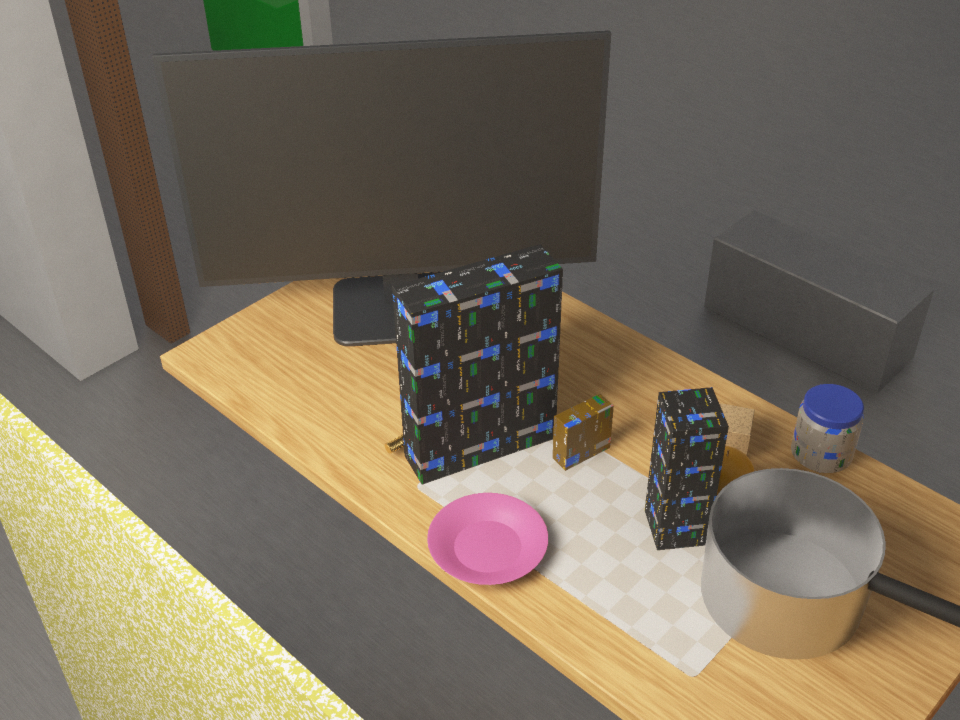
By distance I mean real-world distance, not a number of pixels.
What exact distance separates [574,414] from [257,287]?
79.07 inches

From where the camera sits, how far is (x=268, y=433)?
1.652m

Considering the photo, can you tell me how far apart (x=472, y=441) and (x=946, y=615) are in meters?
0.621

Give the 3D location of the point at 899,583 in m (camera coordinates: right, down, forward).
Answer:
(0.463, 0.247, 1.285)

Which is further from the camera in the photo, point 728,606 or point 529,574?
point 529,574

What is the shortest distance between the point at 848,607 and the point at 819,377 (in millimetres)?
1835

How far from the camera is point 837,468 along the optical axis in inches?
61.81

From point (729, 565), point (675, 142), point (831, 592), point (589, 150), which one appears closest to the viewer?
point (729, 565)

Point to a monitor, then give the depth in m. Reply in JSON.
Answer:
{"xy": [386, 160], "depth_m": 1.683}

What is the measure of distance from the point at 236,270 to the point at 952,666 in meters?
1.128

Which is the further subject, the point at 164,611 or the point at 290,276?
the point at 290,276

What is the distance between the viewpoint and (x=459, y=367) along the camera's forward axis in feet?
4.819

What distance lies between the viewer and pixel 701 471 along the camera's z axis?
4.571ft

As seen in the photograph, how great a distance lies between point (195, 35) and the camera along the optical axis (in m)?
4.685

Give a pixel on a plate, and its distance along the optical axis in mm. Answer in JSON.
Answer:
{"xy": [487, 538], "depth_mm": 1492}

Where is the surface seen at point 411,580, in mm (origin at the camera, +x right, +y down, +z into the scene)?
(-150, 484, 2559)

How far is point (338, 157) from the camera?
5.487ft

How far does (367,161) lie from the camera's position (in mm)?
1681

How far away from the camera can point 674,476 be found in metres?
1.393
